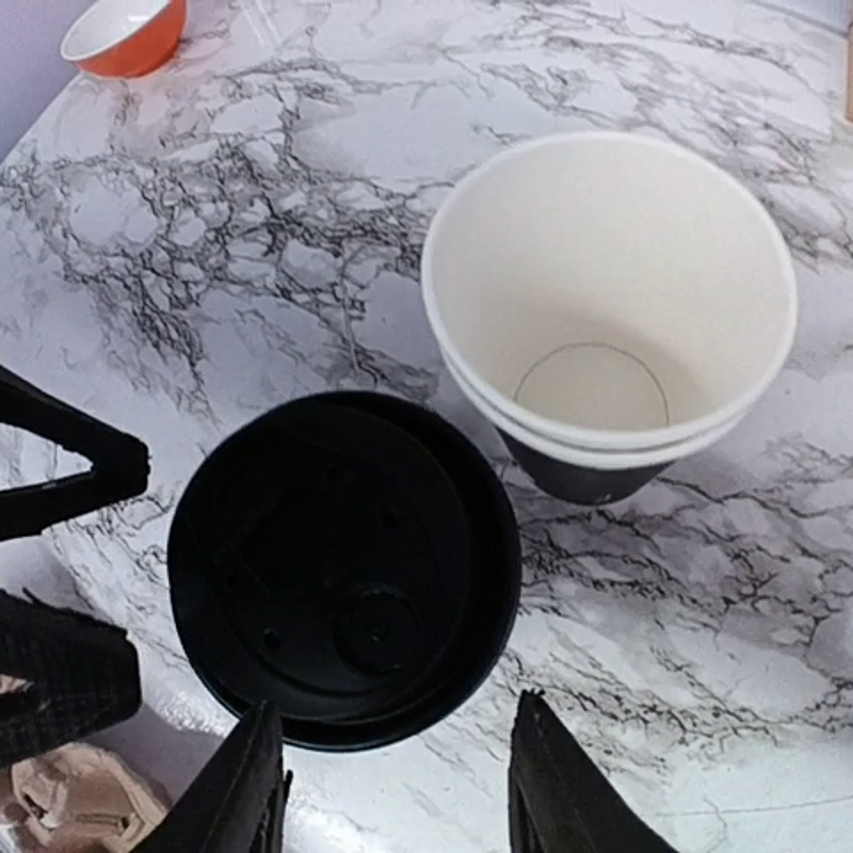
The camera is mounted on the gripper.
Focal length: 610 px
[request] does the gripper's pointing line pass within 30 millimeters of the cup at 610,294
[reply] No
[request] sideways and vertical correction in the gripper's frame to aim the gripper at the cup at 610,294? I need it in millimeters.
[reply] Right: 76 millimeters, up: 40 millimeters
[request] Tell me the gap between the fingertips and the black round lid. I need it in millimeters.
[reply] 44 millimeters
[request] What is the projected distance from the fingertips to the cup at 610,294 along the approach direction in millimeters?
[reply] 137 millimeters
